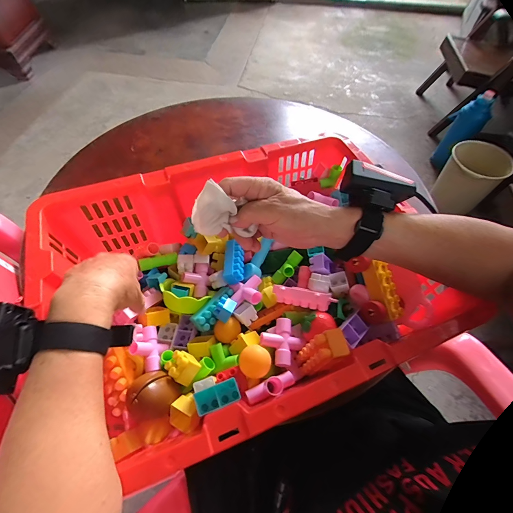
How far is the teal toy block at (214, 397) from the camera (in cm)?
31.9
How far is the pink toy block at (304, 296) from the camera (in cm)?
38.2
